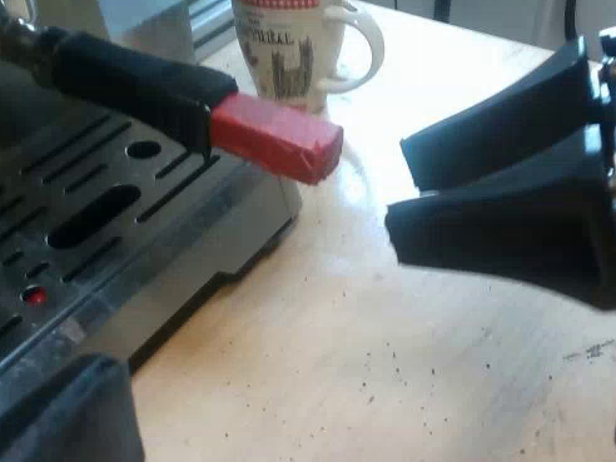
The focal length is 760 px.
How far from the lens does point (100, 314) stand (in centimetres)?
34.3

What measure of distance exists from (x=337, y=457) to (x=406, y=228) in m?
0.14

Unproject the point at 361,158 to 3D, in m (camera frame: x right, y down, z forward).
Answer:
(0.036, -0.050, 0.517)

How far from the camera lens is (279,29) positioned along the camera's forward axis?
0.50 meters

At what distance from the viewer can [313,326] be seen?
1.310 ft

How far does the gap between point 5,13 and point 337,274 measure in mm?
211

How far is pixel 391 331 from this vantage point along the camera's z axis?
396mm

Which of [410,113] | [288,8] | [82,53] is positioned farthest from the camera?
[410,113]

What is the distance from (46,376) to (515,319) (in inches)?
9.11

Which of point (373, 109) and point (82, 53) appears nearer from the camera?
point (82, 53)

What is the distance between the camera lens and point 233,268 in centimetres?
40.9

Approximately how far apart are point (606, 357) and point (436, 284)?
3.79 inches

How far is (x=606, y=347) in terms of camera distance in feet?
1.26

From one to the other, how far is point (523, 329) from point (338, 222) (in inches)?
5.16

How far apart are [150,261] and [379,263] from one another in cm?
13.4

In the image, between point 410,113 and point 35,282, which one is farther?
point 410,113

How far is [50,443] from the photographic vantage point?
0.09 m

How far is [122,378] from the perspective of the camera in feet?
0.38

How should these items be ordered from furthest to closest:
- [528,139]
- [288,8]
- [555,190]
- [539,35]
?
[539,35]
[288,8]
[528,139]
[555,190]

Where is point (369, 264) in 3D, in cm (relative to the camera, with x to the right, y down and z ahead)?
(3.6, 2.0, 43.5)

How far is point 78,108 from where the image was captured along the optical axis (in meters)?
0.46

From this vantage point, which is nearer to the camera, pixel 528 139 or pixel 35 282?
pixel 528 139

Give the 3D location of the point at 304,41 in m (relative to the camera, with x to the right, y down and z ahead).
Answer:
(-0.002, -0.127, 0.510)
